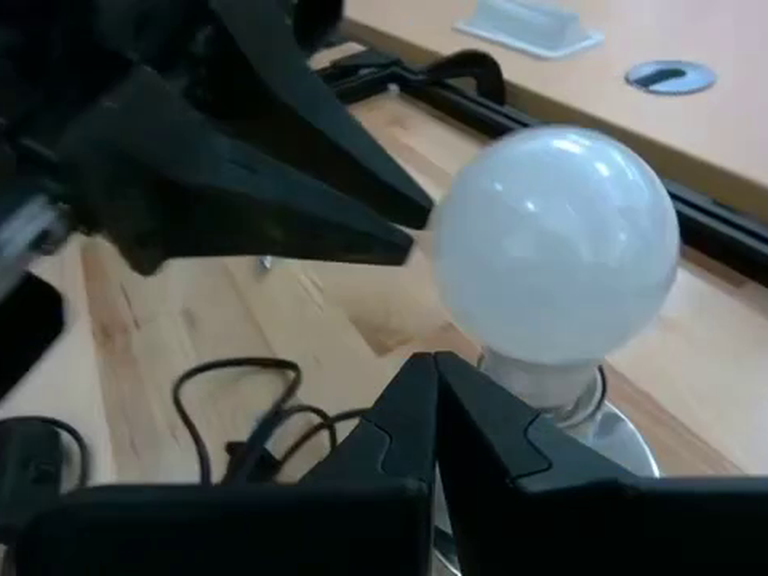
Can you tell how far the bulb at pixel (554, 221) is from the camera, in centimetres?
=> I'd say 10.9 cm.
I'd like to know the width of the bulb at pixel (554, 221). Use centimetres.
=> My estimate is 5.4 cm.
